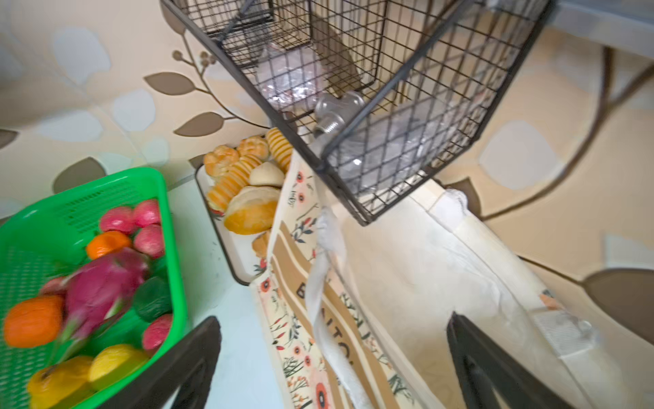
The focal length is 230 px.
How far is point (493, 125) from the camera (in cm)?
20.6
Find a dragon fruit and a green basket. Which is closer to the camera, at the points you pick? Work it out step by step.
Dragon fruit: at (103, 286), depth ≈ 36.2 cm
Green basket: at (80, 206), depth ≈ 45.8 cm
Compare the depths: 36.2 < 45.8
Closer: dragon fruit
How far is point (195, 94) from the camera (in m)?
0.502
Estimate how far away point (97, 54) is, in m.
0.380
